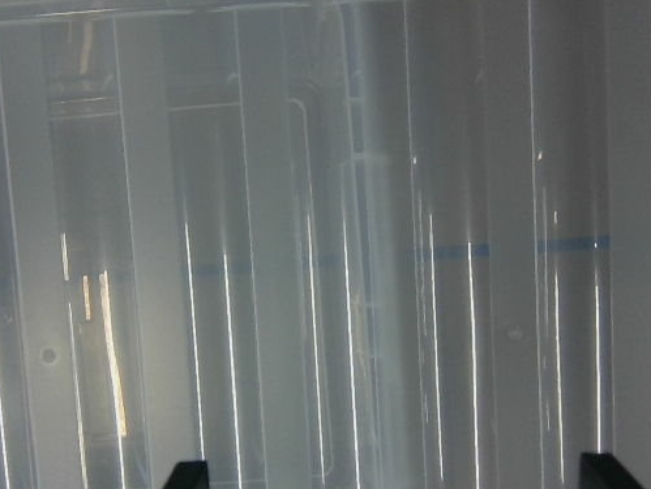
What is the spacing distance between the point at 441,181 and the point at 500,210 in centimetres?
5.3

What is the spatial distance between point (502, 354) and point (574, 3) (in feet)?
0.934

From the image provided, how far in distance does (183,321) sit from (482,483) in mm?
281

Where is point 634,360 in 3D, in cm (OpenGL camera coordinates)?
(25.4, -9.6, -48.9)

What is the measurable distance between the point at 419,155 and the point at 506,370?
19.0cm

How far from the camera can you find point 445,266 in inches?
19.24

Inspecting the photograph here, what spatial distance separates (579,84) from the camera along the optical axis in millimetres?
476

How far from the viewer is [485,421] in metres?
0.496

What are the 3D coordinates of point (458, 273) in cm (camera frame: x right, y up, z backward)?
(10.8, -2.3, -48.9)

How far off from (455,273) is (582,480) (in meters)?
0.352

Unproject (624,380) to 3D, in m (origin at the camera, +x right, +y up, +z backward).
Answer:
(0.246, -0.112, -0.491)

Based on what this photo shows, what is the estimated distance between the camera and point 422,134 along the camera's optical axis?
482 millimetres

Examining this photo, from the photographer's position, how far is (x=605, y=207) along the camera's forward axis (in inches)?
18.97

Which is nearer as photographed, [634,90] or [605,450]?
[634,90]

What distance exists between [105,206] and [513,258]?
1.084 feet

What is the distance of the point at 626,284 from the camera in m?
0.486

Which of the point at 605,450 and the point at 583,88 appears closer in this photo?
the point at 583,88

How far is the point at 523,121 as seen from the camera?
1.573 feet

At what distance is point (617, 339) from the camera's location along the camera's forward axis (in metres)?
0.489

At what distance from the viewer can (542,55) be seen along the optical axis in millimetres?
475
